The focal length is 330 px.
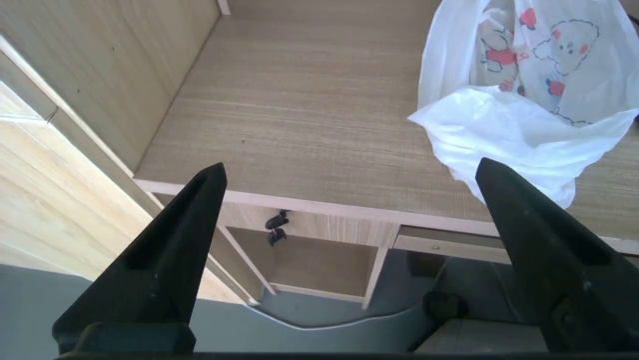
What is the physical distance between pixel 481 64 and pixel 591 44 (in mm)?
110

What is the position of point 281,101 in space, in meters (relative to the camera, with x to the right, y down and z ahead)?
(-0.049, -0.107, 0.423)

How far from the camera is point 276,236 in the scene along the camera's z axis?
16.20 inches

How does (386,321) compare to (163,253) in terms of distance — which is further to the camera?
(386,321)

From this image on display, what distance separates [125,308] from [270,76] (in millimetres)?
417

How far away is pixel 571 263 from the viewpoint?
0.079m

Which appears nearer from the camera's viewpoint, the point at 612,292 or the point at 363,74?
the point at 612,292

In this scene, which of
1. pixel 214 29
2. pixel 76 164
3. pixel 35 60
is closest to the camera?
pixel 35 60

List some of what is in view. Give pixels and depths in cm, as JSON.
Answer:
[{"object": "bag", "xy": [519, 110], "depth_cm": 30.3}]

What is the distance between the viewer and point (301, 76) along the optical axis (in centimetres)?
44.5

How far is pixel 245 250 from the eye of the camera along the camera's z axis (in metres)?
0.651

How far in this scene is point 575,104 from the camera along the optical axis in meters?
0.340

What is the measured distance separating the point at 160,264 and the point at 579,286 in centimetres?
10.2

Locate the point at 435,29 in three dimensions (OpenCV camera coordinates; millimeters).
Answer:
(130, -173, 362)

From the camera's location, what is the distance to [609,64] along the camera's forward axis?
33.5 cm

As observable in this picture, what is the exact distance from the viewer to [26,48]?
0.793 ft

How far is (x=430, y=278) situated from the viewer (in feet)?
3.153

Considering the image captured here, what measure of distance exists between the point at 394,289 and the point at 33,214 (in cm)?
84.5
